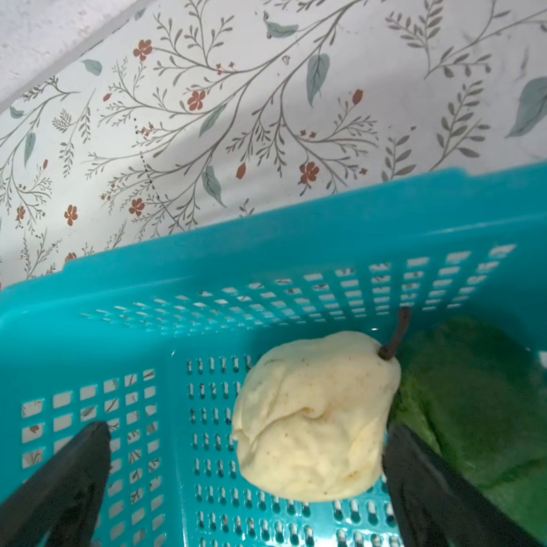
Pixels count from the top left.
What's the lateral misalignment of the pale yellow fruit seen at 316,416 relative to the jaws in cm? Right by 2.7 centimeters.
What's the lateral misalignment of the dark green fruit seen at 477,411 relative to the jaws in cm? Right by 8.0 centimeters.
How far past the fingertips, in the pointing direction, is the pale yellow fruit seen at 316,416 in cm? 1.8 centimeters.
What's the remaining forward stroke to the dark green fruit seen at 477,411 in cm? 1.1 centimeters.
